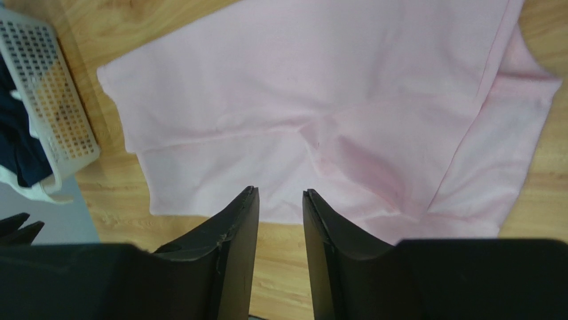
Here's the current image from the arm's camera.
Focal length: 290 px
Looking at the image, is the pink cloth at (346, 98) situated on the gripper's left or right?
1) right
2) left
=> 1
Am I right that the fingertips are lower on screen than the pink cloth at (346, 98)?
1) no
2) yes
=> 2
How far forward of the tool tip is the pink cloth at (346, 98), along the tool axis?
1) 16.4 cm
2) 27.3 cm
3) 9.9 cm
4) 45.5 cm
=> 1
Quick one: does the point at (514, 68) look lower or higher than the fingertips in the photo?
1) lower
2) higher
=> 2
